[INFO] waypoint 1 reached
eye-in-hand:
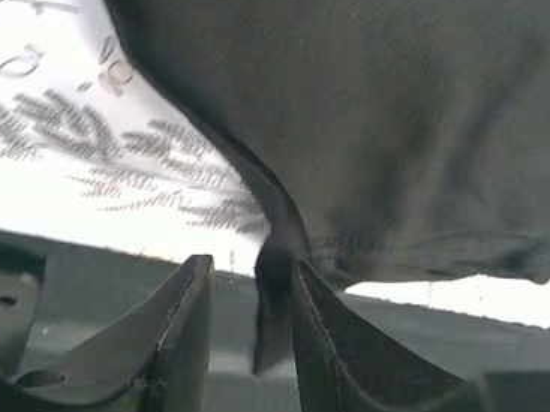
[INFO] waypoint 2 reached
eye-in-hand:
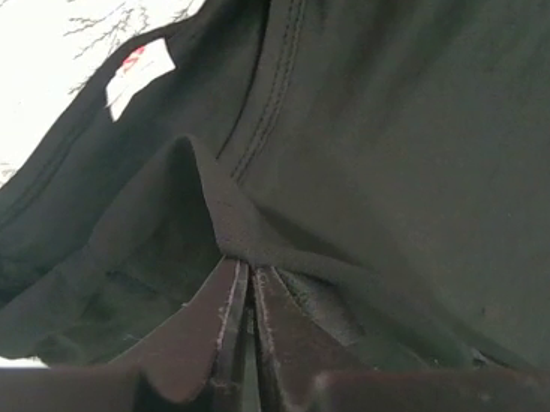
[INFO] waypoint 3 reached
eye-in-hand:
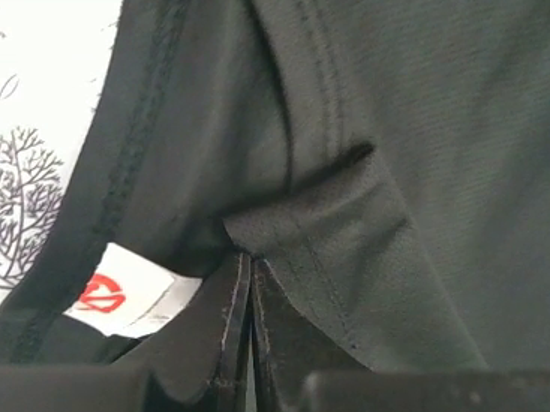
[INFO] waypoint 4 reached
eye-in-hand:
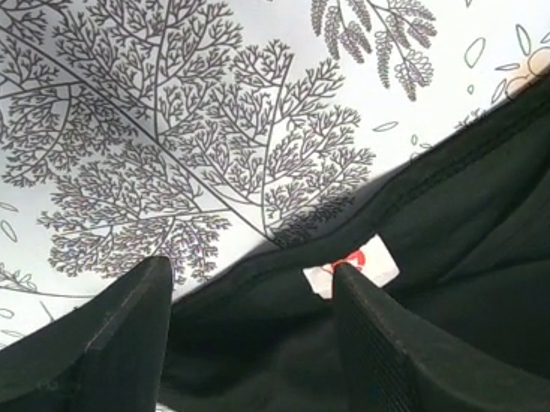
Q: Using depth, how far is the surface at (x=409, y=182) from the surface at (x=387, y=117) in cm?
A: 2.7
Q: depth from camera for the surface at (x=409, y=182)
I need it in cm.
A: 19.0
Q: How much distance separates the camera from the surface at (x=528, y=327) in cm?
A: 23.2
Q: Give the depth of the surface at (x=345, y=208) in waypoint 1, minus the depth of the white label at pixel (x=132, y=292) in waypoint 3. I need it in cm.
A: 3.4
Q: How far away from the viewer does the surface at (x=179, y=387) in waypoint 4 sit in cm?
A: 23.7
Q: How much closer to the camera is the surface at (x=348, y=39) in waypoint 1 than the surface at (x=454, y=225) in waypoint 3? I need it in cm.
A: 2.5
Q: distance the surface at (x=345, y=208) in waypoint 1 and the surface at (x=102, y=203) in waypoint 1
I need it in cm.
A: 7.2
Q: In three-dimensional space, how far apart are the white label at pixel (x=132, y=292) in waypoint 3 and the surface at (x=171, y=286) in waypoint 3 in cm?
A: 1.0
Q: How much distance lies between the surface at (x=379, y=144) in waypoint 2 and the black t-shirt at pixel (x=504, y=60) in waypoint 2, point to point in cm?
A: 6.1
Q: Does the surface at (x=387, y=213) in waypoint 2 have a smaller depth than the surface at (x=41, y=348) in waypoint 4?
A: No.
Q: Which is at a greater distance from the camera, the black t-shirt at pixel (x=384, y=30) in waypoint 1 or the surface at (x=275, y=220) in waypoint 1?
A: surface at (x=275, y=220) in waypoint 1
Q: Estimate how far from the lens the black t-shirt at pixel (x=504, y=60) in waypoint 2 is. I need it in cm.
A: 24.4
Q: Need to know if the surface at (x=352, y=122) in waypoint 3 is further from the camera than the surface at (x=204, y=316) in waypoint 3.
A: Yes.
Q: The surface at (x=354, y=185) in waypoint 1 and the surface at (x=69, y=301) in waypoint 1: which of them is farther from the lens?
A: surface at (x=69, y=301) in waypoint 1
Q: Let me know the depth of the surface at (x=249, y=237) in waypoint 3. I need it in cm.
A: 15.0
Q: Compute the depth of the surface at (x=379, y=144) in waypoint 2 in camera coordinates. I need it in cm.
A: 24.7
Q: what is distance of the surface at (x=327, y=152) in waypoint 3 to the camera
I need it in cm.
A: 14.5
